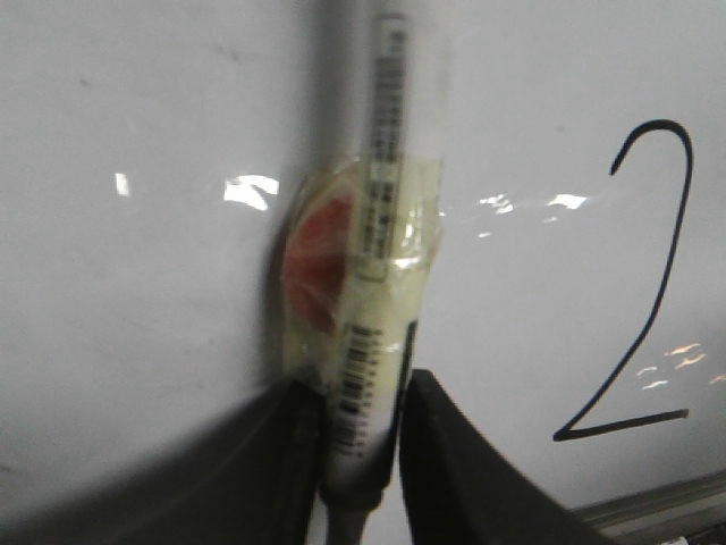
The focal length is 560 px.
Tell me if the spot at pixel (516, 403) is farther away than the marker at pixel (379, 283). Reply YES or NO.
YES.
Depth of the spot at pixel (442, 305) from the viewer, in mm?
121 mm.
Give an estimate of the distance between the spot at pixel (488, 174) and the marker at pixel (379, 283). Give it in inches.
1.8 in.
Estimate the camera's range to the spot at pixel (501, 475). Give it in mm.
77 mm.
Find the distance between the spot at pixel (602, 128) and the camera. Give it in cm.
13.0 cm.
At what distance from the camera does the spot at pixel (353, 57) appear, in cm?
10.0 cm.
